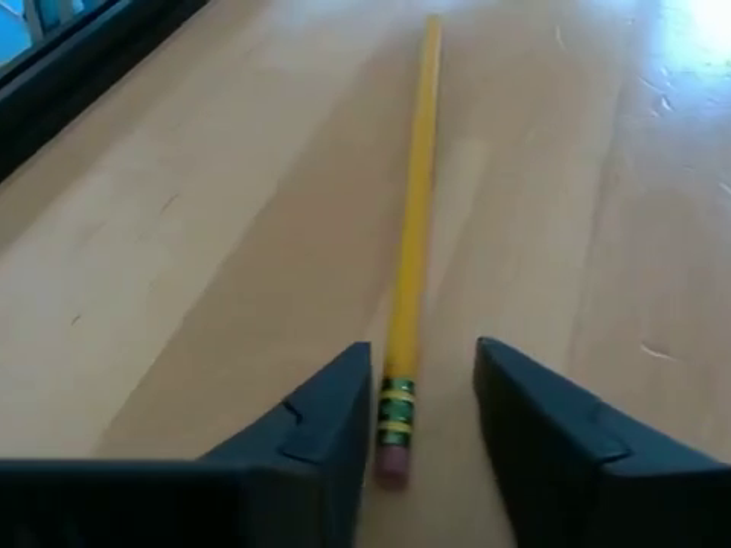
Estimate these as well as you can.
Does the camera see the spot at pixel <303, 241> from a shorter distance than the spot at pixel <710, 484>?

No

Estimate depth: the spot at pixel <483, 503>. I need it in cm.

8 centimetres or so.

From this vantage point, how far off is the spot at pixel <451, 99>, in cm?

It's about 13 centimetres away.

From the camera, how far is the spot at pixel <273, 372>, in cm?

Approximately 9 centimetres.

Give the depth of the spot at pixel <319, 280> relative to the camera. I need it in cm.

The spot at pixel <319, 280> sits about 11 centimetres away.

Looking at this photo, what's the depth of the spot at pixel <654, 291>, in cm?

9 centimetres or so.

